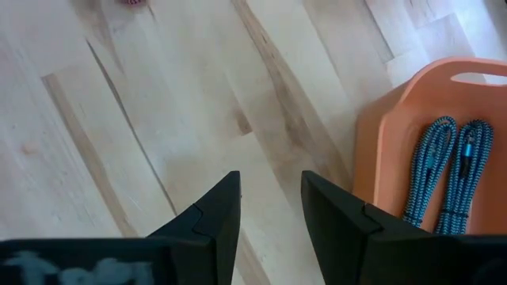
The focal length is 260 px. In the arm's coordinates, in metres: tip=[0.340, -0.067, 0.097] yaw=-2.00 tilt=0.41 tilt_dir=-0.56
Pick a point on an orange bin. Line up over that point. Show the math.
Orange bin: pixel (436, 96)
Where the gripper would land: (257, 168)
Error right in the image ≈ 0.146 m
Error up in the image ≈ 0.061 m
Image right, in the arm's axes = (cos(yaw), sin(yaw)) = (cos(-2.00), sin(-2.00)) = (-0.416, -0.909)
Image up, in the arm's axes = (-sin(yaw), cos(yaw)) = (0.909, -0.416)
Move = error right · image right + error up · image up = 0.146 · (-0.416, -0.909) + 0.061 · (0.909, -0.416) = (-0.005, -0.158) m
Goal = tip + move = (0.340, -0.067) + (-0.005, -0.158) = (0.335, -0.225) m
Distance to move = √((-0.005)² + (-0.158)²) = 0.158 m
Lined up before the move (within 0.02 m)? 0.158 ≥ 0.02, so no
